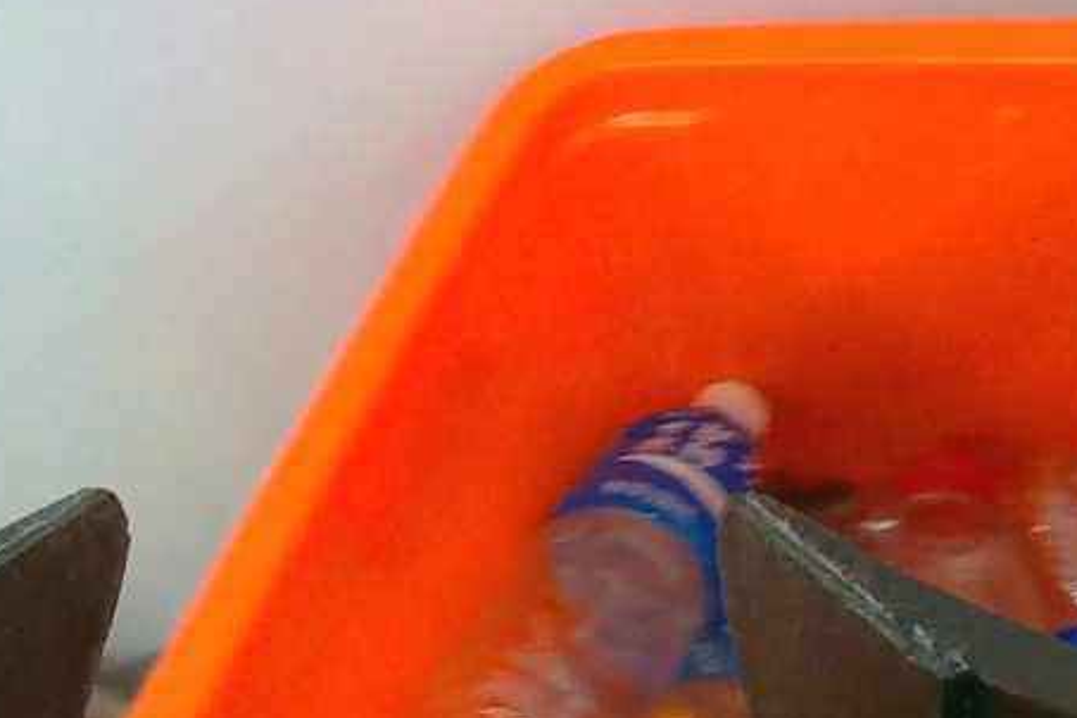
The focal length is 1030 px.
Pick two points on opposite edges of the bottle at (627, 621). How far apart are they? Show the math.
Real size: about 6.1 cm
Edge pixels: (533, 552), (685, 663)
Apparent size = sqrt((685 - 533)^2 + (663 - 552)^2) = 188 px
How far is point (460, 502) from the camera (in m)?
0.32
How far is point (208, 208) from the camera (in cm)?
37.0
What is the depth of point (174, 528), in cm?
48.5
